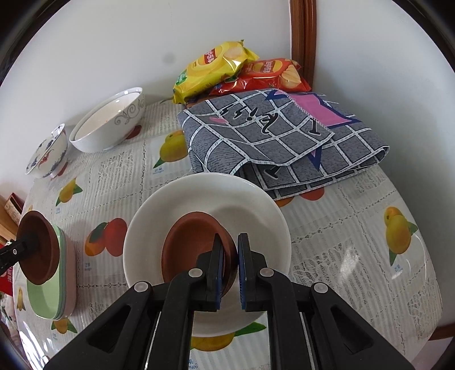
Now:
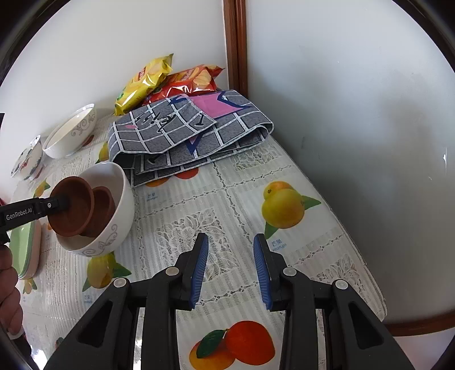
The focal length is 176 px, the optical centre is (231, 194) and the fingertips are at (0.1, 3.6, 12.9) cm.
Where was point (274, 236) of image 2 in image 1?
[395, 262]
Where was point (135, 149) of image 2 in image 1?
[259, 157]
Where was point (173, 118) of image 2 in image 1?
[276, 118]
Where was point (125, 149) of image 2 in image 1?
[250, 157]
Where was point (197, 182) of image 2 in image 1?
[327, 205]
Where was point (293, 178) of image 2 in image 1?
[400, 204]
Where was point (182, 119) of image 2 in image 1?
[288, 121]
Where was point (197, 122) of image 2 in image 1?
[310, 129]
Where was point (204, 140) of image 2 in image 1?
[325, 153]
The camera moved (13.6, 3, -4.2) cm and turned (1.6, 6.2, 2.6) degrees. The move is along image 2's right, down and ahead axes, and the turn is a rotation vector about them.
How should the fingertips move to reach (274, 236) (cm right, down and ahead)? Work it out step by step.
Same point in image 1: (395, 262)
Lens distortion: too large to triangulate
Depth by eye ~ 18.5 cm
Right of the camera ~ 4.7 cm
Down from the camera ~ 4.7 cm
From the fingertips = (right, down, depth) - fingertips = (4.7, 4.7, 18.5) - (0.1, 3.6, 12.9) = (4.6, 1.1, 5.6) cm
Between the fingers? no
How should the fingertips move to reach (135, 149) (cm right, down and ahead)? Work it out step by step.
Same point in image 1: (259, 157)
Lens distortion: too large to triangulate
Depth by eye ~ 20.5 cm
Right of the camera ~ -12.8 cm
Down from the camera ~ -6.0 cm
From the fingertips = (right, down, depth) - fingertips = (-12.8, -6.0, 20.5) - (0.1, 3.6, 12.9) = (-12.9, -9.6, 7.6) cm
Between the fingers? no
